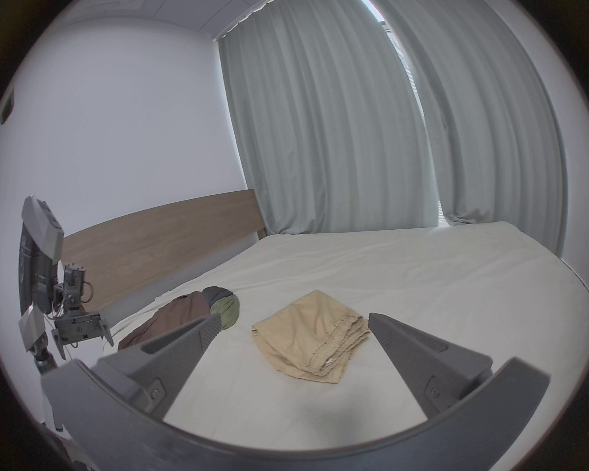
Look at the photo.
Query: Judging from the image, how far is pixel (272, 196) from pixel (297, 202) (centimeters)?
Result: 25.5cm or so.
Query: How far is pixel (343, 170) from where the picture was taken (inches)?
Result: Around 41.8in.
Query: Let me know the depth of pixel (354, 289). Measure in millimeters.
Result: I'd say 510mm.
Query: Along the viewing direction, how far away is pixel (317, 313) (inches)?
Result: I'd estimate 15.3in.
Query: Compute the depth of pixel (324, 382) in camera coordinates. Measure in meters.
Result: Roughly 0.240m from the viewpoint.
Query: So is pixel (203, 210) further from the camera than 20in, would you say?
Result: yes
